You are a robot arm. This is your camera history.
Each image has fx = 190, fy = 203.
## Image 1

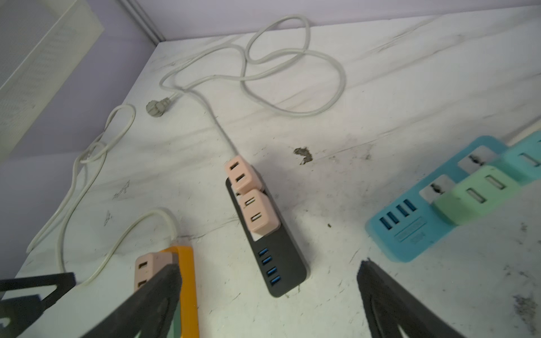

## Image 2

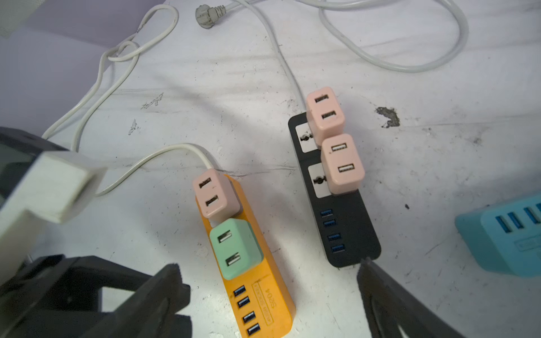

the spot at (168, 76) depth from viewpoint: 0.356 m
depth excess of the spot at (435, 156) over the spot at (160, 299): 0.129 m
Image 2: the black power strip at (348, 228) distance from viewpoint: 0.181 m
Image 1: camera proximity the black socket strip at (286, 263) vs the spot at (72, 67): the black socket strip at (286, 263)
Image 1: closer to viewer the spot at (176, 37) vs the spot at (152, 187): the spot at (152, 187)
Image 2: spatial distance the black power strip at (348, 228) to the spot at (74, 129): 0.500 m
